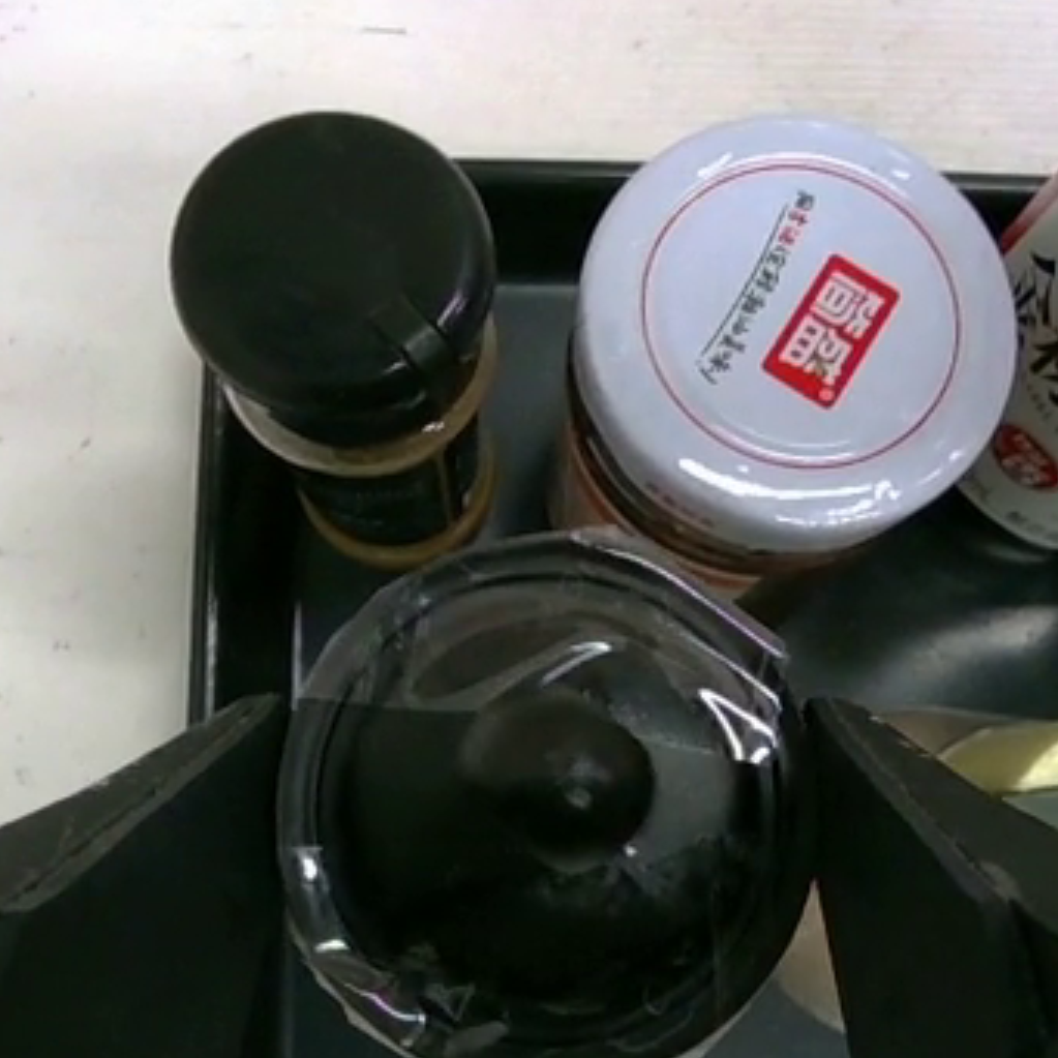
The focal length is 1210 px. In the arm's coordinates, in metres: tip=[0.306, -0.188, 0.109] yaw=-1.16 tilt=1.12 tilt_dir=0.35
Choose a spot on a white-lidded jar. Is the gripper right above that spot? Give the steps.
White-lidded jar: at (795, 342)
Spot straight below the gripper: (543, 725)
Offset right in the picture ≈ 0.034 m
Offset up in the picture ≈ 0.053 m
Picture right, in the arm's axes = (cos(yaw), sin(yaw)) = (cos(-1.16), sin(-1.16)) = (0.399, -0.917)
Picture up, in the arm's axes = (-sin(yaw), cos(yaw)) = (0.917, 0.399)
Move = offset right × picture right + offset up × picture up = 0.034 × (0.399, -0.917) + 0.053 × (0.917, 0.399) = (0.062, -0.010) m
New position = tip + move = (0.306, -0.188) + (0.062, -0.010) = (0.368, -0.198) m
Distance to move = √(0.062² + (-0.010)²) = 0.063 m
Lined up (within 0.02 m)? 0.063 ≥ 0.02, so no
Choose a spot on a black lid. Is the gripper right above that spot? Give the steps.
Black lid: at (333, 246)
Spot straight below the gripper: (543, 725)
Offset right in the picture ≈ -0.028 m
Offset up in the picture ≈ 0.059 m
Picture right, in the arm's axes = (cos(yaw), sin(yaw)) = (cos(-1.16), sin(-1.16)) = (0.399, -0.917)
Picture up, in the arm's axes = (-sin(yaw), cos(yaw)) = (0.917, 0.399)
Move = offset right × picture right + offset up × picture up = -0.028 × (0.399, -0.917) + 0.059 × (0.917, 0.399) = (0.043, 0.049) m
New position = tip + move = (0.306, -0.188) + (0.043, 0.049) = (0.349, -0.139) m
Distance to move = √(0.043² + 0.049²) = 0.065 m
Lined up (within 0.02 m)? 0.065 ≥ 0.02, so no
